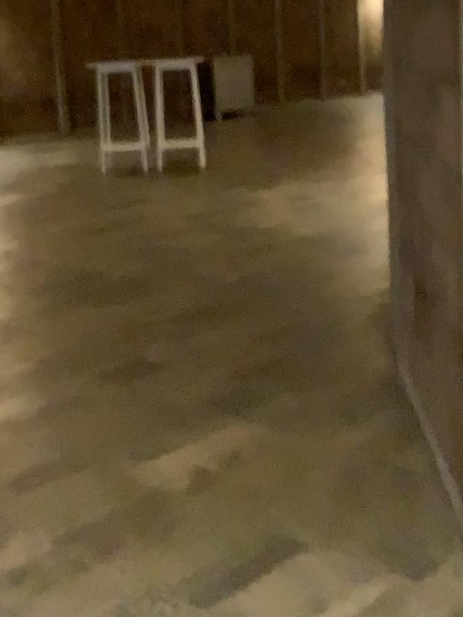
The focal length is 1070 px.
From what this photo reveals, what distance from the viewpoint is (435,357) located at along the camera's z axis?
348 cm

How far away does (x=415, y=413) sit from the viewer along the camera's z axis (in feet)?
13.4

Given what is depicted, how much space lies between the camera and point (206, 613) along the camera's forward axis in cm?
290

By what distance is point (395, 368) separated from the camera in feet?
14.7

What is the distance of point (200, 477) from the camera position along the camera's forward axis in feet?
12.2

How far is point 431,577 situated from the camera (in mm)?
2982

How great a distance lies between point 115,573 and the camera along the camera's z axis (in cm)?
313

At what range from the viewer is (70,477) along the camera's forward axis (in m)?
3.79

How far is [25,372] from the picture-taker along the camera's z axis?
4889mm
